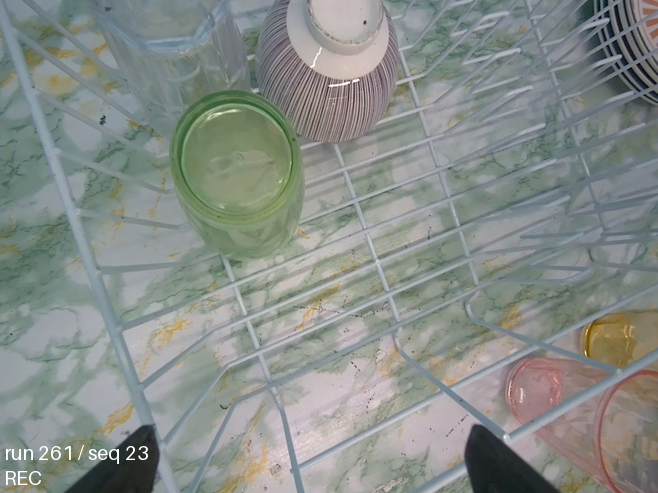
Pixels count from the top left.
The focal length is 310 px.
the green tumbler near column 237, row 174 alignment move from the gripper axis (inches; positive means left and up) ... +1, +2
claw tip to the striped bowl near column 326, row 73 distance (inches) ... 8
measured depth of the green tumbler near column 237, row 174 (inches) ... 6
